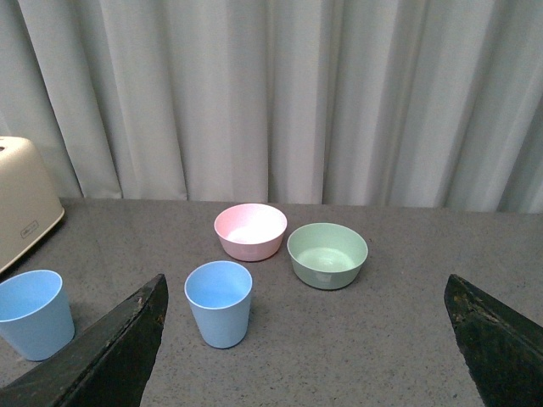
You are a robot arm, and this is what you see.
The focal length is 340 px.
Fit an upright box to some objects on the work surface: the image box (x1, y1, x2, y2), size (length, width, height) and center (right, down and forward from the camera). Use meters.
blue plastic cup: [185, 261, 252, 348], [0.074, 0.071, 0.079], [-0.061, 0.127, 0.400] m

